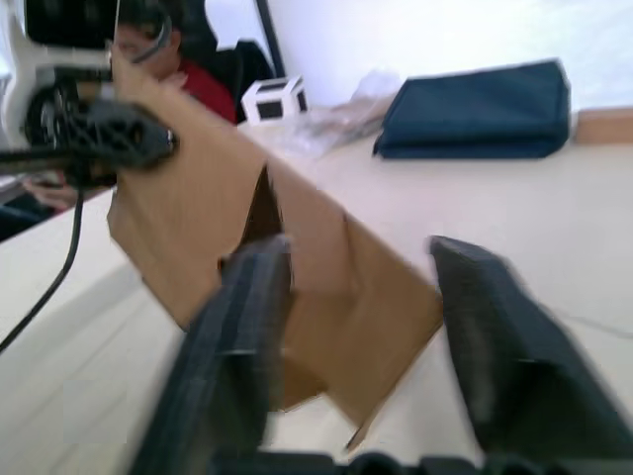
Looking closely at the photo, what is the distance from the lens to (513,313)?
0.066m

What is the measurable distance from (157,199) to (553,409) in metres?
0.162

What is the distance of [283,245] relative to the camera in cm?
8.9

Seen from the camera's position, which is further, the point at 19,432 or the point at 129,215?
the point at 19,432

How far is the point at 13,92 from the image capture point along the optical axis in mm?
179

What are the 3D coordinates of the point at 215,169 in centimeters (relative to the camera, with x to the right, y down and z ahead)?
(-3.8, -2.5, 14.4)

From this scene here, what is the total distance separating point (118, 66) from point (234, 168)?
0.283 ft

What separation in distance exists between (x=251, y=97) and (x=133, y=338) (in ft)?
2.017

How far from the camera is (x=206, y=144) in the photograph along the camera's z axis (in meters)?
0.145

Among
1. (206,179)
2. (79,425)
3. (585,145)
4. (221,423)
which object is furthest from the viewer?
(585,145)

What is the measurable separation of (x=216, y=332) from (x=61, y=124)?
6.55 inches

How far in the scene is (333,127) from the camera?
2.016 ft

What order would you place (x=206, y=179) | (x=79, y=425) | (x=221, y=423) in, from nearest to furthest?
(x=221, y=423), (x=206, y=179), (x=79, y=425)

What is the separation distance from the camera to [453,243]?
93 mm

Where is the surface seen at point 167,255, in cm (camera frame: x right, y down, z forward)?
(-7.0, 0.9, 17.9)

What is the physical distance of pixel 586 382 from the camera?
61 mm

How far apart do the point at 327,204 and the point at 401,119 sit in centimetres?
42.4

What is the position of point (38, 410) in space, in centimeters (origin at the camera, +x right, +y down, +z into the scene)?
(-20.9, 12.9, 28.7)

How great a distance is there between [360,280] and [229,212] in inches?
2.16

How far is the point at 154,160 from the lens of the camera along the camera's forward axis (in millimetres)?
167

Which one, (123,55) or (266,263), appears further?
(123,55)

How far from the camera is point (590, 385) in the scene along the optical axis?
61 millimetres
